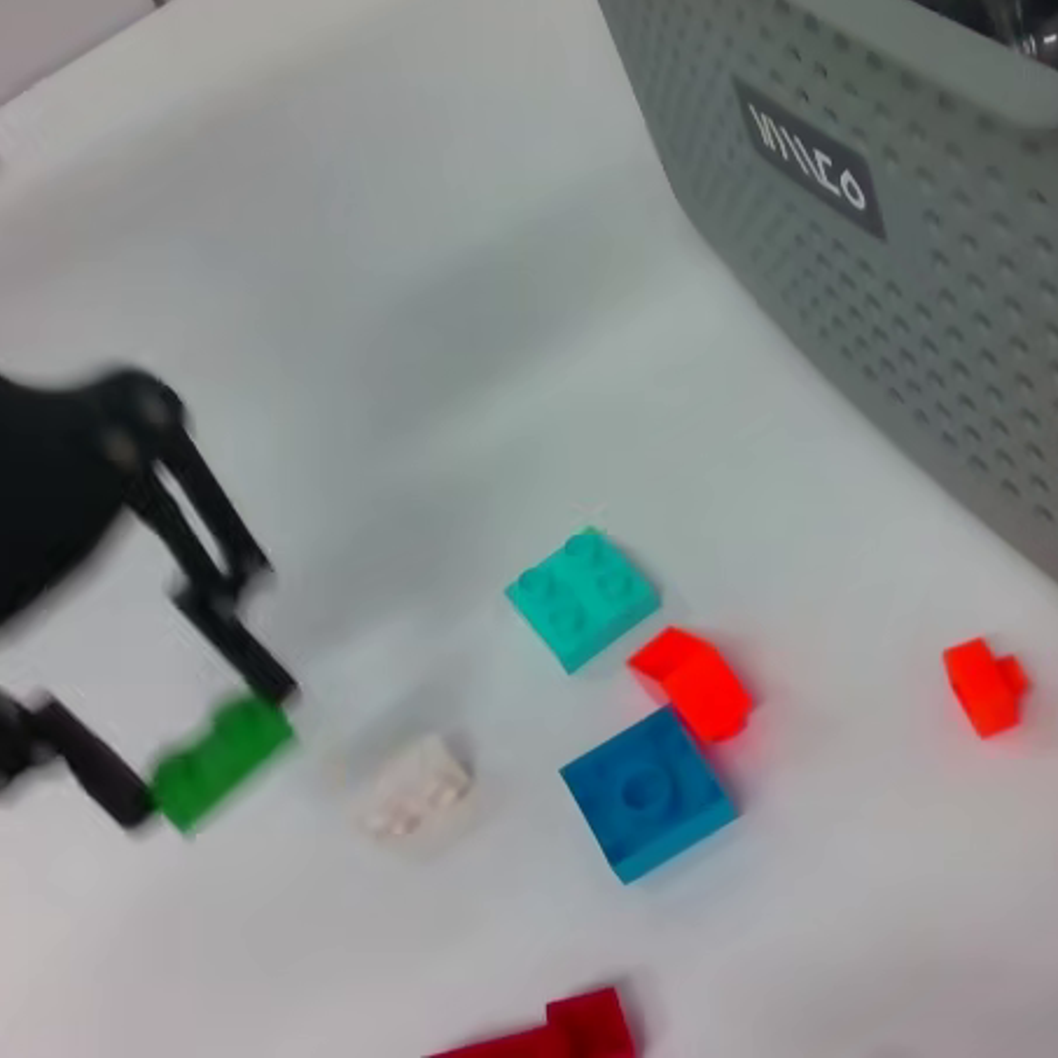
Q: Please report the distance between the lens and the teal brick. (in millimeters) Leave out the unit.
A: 382
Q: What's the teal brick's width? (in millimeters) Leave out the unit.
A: 32
